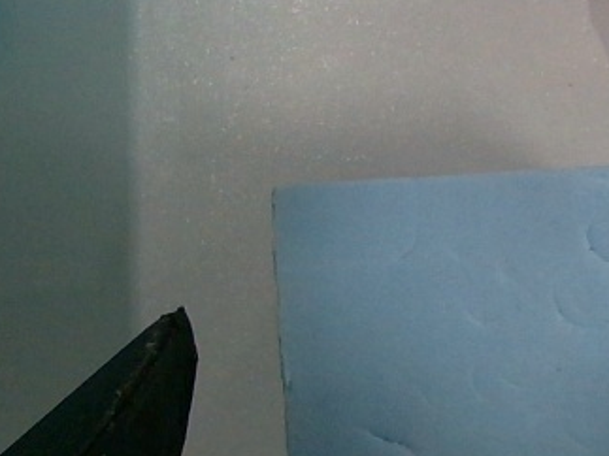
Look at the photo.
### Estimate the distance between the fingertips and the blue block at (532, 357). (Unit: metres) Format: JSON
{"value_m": 0.015}

